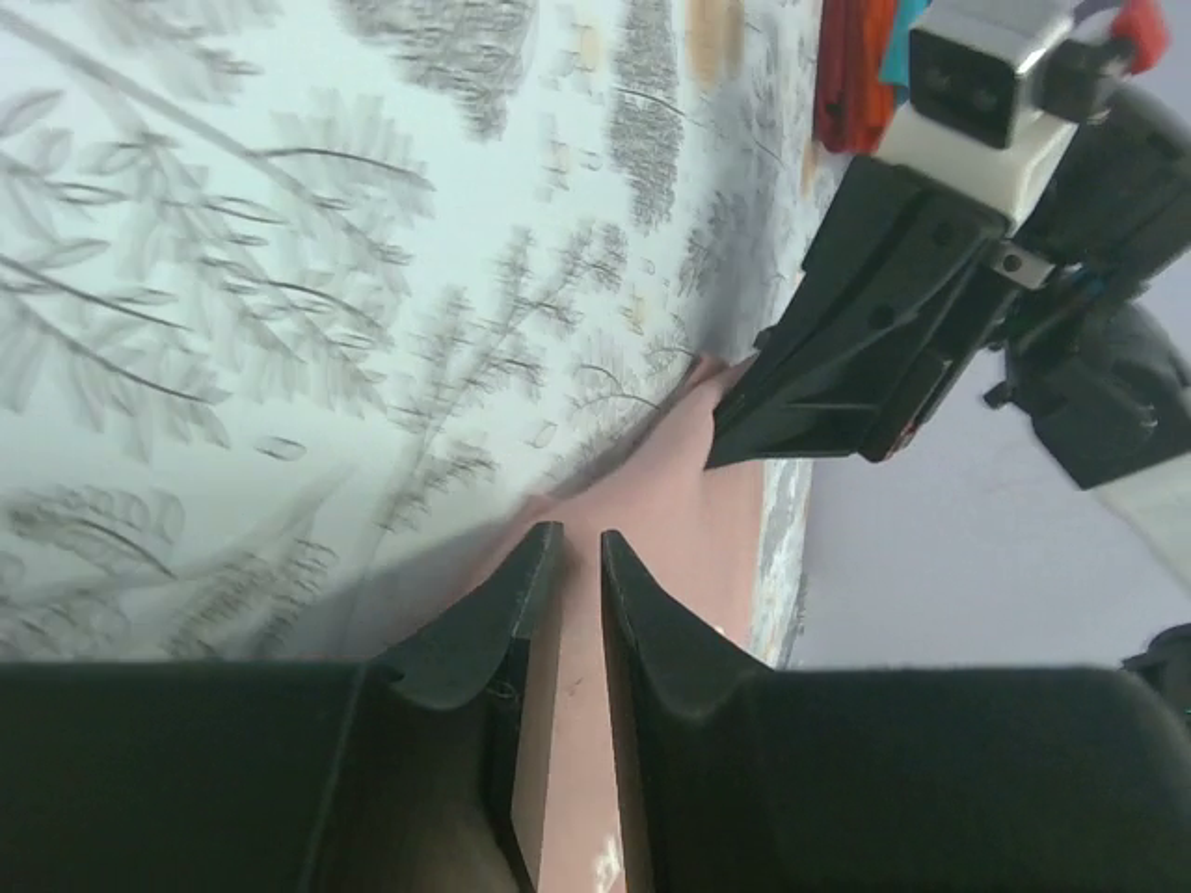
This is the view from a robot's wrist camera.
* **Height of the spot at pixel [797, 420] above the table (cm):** 3.9
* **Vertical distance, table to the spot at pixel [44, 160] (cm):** 0.0
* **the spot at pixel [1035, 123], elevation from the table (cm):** 10.2
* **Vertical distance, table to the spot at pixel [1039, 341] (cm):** 12.8
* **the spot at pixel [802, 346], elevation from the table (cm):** 3.8
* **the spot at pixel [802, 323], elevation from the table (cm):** 3.7
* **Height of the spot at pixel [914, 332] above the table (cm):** 7.5
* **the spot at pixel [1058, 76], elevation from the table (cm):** 10.5
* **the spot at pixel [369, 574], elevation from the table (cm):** 0.0
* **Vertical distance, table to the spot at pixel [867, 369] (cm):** 6.0
